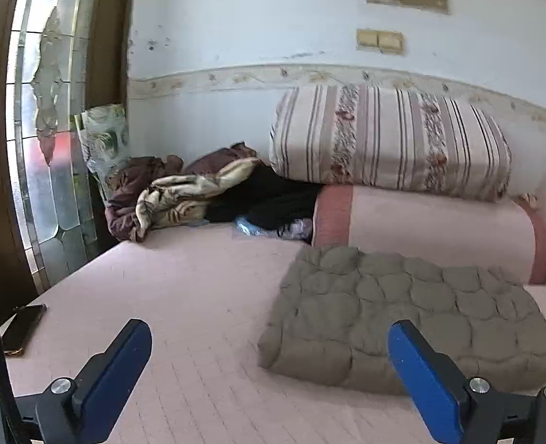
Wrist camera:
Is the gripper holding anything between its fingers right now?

No, there's nothing between the fingers.

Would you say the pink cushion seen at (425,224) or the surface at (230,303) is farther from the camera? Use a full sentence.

Comparing the surface at (230,303) and the pink cushion seen at (425,224), the more distant object is the pink cushion seen at (425,224).

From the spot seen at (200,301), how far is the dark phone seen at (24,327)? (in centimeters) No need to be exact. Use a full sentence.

The segment joining the spot seen at (200,301) and the dark phone seen at (24,327) has a length of 38 cm.

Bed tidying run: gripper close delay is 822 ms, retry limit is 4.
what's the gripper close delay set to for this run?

822 ms

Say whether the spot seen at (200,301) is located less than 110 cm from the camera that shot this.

Yep

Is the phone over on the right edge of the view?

No, the phone is at the left edge.

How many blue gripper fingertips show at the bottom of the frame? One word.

Two

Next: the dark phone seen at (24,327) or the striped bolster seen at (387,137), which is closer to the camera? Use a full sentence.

Of the striped bolster seen at (387,137) and the dark phone seen at (24,327), the one nearer the lens is the dark phone.

